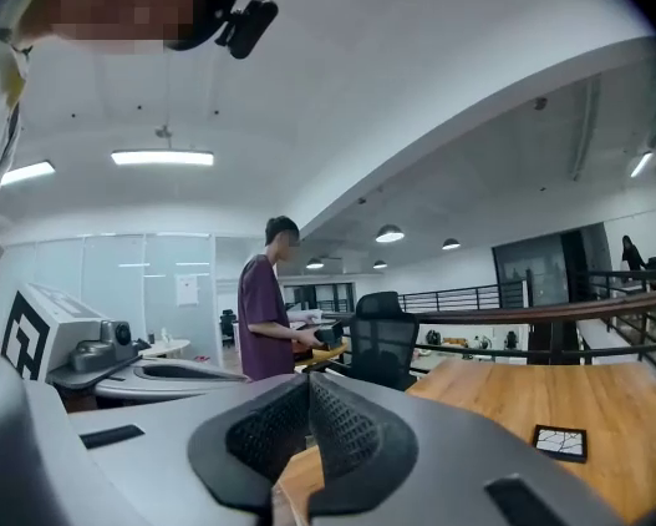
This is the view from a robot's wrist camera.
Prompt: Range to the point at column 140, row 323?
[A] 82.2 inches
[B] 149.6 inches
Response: [A] 82.2 inches

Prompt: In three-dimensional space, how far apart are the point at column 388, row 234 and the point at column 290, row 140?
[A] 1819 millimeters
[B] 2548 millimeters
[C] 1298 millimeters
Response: [B] 2548 millimeters

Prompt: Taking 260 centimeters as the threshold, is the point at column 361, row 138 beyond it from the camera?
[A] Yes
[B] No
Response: [B] No

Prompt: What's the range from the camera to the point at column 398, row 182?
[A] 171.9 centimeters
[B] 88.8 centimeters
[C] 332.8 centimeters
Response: [C] 332.8 centimeters

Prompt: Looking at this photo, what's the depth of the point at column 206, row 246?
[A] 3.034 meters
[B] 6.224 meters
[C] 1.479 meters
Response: [A] 3.034 meters

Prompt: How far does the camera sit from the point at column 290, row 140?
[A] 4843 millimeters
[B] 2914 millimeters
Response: [B] 2914 millimeters

